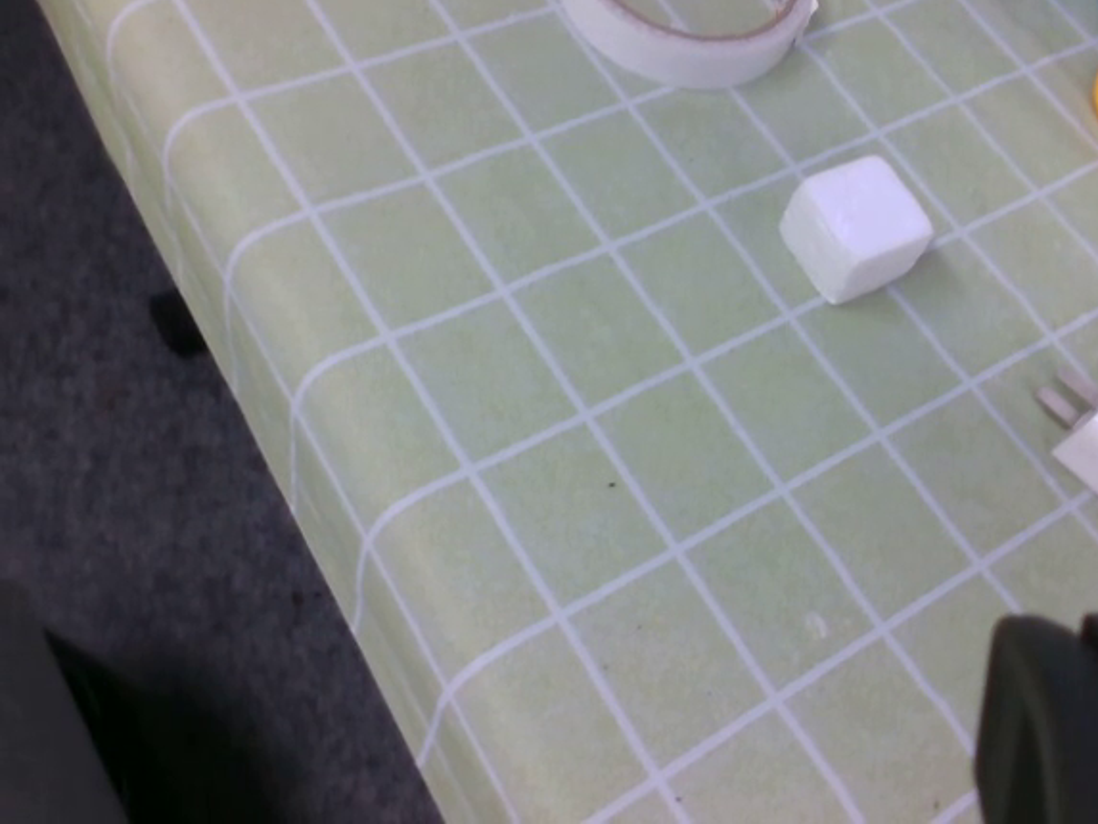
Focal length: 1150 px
Jaw opening for the cube located at (853, 228) in centimeters? About 4 centimeters.
